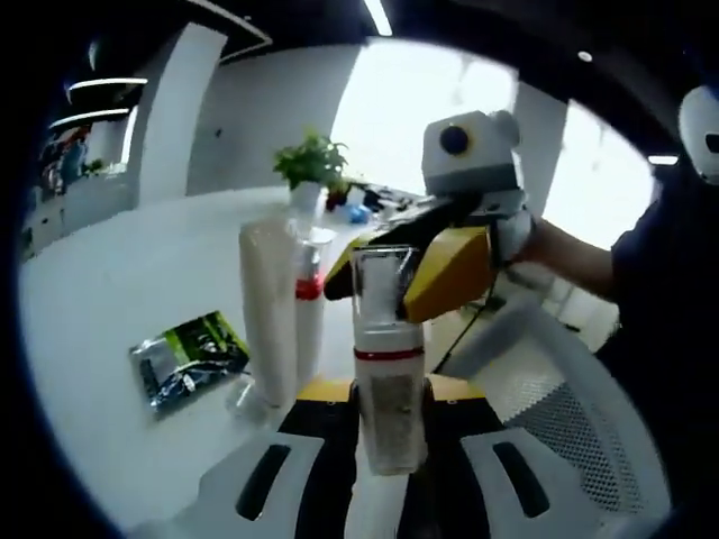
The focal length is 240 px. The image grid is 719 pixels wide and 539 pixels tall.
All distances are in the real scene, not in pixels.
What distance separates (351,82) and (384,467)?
2.777 m

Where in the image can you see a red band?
(389, 355)

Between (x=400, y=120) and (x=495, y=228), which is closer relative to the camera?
(x=495, y=228)

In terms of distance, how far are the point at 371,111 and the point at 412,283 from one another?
2.507m

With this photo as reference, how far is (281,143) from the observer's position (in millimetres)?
2145

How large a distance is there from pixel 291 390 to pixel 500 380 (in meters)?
0.207

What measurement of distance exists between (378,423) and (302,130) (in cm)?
271.0

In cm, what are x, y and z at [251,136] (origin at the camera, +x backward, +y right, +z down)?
(-208.5, -151.4, -161.4)

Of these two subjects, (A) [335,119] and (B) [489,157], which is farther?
(A) [335,119]

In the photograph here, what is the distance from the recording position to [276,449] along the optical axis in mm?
53

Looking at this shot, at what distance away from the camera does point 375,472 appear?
0.093 m

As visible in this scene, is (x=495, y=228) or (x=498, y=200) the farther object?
(x=498, y=200)

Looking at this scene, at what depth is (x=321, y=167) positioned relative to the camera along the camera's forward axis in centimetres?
90.5

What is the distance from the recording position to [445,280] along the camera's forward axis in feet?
0.255

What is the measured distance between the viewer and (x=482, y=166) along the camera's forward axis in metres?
0.143

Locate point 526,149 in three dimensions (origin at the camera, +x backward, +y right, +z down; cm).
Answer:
(-182.3, 143.8, -127.1)

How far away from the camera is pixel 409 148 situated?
2050 millimetres

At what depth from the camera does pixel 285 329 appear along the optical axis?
149mm
